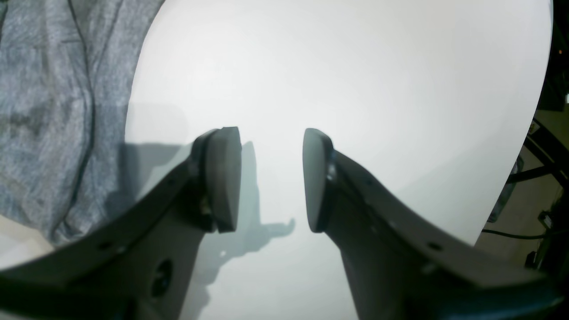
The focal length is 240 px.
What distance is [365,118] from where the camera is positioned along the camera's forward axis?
224 mm

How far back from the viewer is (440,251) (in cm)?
5.2

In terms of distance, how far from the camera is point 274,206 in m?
0.211

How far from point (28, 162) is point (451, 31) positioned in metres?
0.356

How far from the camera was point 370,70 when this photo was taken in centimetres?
21.4

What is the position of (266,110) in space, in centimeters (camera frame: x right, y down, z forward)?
(-1.4, -3.9, 18.9)

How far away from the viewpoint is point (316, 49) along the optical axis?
19.1 centimetres

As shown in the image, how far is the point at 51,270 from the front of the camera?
0.147 feet

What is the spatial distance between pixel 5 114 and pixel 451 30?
0.356 m

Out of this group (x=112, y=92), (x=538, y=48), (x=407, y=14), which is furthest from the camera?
(x=538, y=48)

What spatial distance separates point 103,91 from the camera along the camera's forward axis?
15.0 centimetres

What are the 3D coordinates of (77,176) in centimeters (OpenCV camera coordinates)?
(-13.0, 1.0, 15.2)

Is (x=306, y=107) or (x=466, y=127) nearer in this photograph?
(x=306, y=107)

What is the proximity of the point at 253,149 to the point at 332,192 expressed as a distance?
11.9 centimetres

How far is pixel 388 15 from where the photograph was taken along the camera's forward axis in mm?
208

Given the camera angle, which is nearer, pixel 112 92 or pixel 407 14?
pixel 112 92

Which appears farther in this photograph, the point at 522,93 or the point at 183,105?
the point at 522,93

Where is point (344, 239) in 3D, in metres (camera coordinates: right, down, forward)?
(0.020, 0.027, 0.082)

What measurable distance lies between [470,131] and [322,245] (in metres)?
0.220

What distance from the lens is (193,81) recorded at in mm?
166

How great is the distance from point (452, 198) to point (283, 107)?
0.826ft

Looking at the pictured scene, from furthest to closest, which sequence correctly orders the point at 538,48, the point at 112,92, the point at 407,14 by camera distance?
the point at 538,48 → the point at 407,14 → the point at 112,92

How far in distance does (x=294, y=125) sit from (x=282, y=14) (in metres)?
0.082
